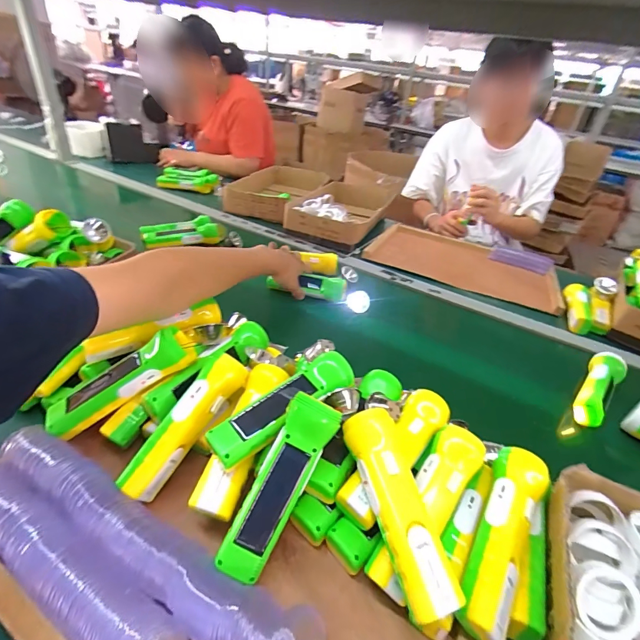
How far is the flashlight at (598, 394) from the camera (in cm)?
59.4
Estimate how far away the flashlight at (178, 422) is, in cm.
39.5
